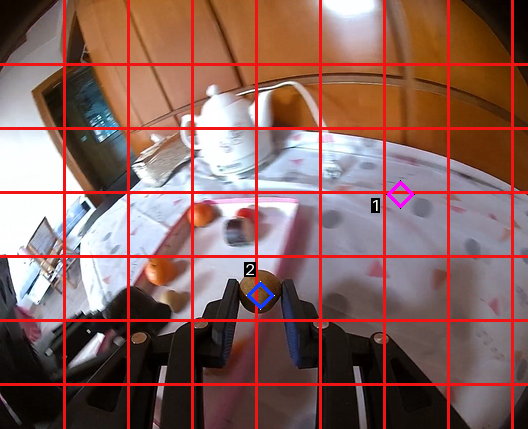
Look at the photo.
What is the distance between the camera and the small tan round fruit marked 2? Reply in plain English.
The distance from the camera to the small tan round fruit marked 2 is 10.5 cm.
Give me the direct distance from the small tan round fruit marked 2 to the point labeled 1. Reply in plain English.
Measured in 3D, the distance from the small tan round fruit marked 2 to the point labeled 1 is 24.7 cm.
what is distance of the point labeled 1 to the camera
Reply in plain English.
The distance between the lens and the point labeled 1 is 22.9 cm.
